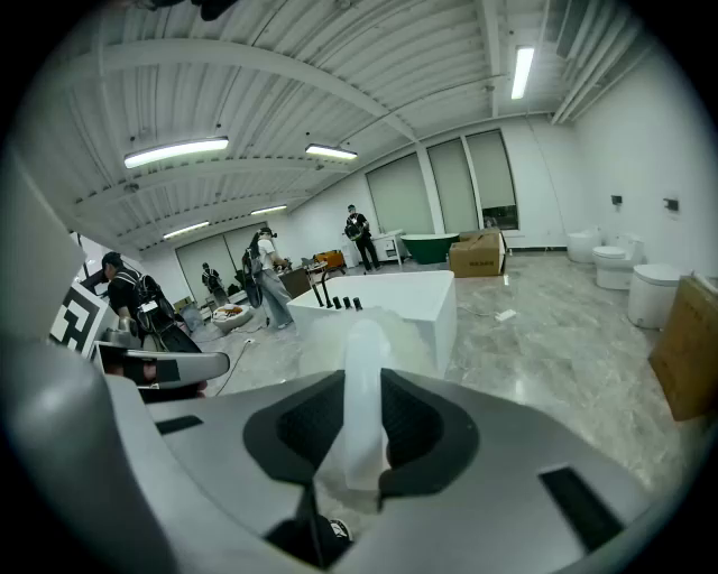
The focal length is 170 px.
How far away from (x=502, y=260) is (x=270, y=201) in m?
5.776

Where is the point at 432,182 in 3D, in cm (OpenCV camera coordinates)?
(163.2, -242.4, 337.4)

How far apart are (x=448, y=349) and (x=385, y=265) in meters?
3.466

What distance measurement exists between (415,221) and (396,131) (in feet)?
7.051

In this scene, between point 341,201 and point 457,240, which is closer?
point 457,240

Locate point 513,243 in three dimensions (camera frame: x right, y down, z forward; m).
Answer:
(3.179, -0.905, 2.789)

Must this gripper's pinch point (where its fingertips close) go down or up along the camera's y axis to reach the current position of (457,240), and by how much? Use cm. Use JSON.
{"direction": "up", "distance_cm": 96.7}

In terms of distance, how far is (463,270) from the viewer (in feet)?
7.793

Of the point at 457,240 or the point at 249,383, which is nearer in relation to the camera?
the point at 249,383

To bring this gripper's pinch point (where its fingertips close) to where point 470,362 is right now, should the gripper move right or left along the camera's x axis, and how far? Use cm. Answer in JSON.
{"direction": "right", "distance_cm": 80.8}

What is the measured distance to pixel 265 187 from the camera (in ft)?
12.197

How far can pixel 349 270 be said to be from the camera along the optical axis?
5.116 metres

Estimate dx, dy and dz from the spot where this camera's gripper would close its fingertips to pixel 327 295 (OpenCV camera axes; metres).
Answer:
(-0.257, 0.012, 1.155)

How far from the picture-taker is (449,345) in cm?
113.2

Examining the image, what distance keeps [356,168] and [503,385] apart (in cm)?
509.6

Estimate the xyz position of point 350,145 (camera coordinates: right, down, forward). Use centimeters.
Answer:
(-24.3, -306.9, 302.0)

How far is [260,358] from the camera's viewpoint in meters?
1.822

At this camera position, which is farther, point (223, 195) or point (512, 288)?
point (223, 195)

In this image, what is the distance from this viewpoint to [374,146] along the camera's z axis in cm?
328.4

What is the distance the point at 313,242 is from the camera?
21.642 ft

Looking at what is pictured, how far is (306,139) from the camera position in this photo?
2.327m

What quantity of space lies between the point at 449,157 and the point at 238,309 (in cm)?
581.4

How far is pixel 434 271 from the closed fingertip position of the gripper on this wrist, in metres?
1.445

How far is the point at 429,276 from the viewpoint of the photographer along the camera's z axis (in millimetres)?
1424

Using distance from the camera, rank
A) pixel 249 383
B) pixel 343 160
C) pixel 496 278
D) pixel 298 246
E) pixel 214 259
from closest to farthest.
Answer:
pixel 249 383, pixel 496 278, pixel 343 160, pixel 214 259, pixel 298 246

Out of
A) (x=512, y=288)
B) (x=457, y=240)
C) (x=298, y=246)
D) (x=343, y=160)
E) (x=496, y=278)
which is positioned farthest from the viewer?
(x=298, y=246)

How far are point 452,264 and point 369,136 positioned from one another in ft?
10.018
